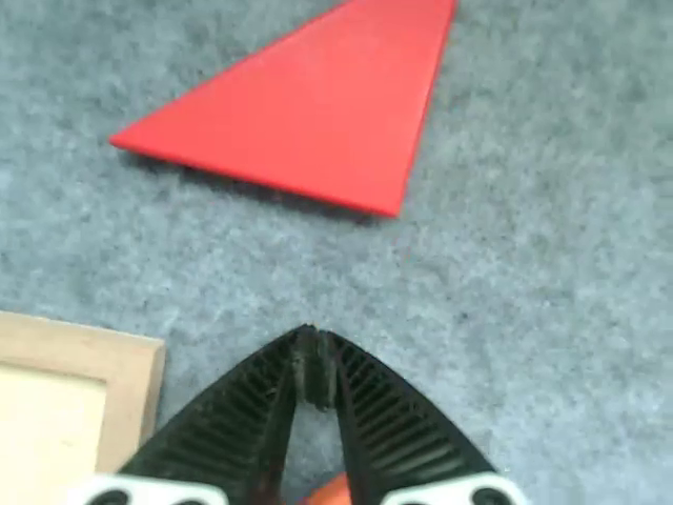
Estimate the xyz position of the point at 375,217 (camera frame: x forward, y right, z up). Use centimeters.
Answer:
(11.4, 0.6, 0.9)

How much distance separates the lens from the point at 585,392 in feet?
0.383

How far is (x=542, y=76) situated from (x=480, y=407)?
3.18 inches

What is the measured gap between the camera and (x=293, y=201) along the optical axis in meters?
0.114

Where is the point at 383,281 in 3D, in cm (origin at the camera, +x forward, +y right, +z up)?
(11.5, 0.8, -0.7)

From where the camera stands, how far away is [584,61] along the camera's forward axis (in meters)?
0.111

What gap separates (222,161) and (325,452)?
0.243ft

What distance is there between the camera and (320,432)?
117 millimetres

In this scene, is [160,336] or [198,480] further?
[160,336]

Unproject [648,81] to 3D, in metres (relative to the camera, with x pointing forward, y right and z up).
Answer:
(0.112, 0.070, 0.040)

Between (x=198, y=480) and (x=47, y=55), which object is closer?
(x=198, y=480)

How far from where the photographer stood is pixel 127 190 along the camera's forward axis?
113 mm

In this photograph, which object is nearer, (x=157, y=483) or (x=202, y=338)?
(x=157, y=483)

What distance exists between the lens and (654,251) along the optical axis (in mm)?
114

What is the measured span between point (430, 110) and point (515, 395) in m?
0.072

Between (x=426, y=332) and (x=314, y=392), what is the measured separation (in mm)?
30

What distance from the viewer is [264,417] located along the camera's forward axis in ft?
0.304

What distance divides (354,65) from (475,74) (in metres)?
0.029

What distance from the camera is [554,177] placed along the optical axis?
0.113 m

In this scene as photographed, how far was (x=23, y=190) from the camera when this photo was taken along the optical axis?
0.113 meters

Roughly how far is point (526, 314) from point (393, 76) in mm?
64
